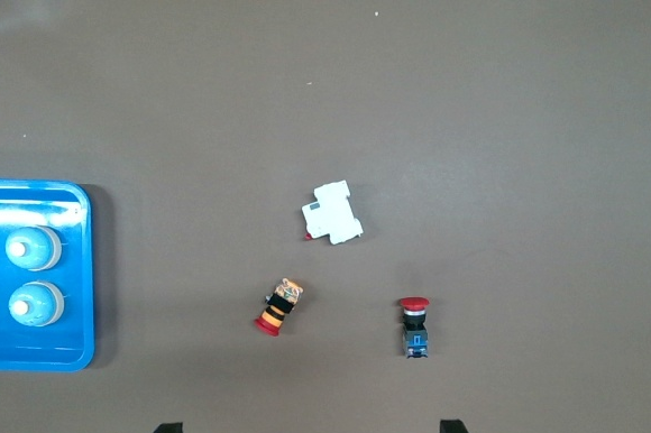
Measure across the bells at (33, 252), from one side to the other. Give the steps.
True span ~ 6.0 cm
Edges: (33, 227), (33, 270)
Span in the image = 270 - 227 = 43 px
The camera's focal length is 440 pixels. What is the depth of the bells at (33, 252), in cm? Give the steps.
Distance from the camera = focal length * true span / span in the image = 440 * 6.0 / 43 = 61.4 cm
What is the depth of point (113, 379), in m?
0.632
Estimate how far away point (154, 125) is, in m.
0.596
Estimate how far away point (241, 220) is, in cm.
60.6
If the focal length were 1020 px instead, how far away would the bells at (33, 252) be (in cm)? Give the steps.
Distance from the camera = focal length * true span / span in the image = 1020 * 6.0 / 43 = 142.3 cm
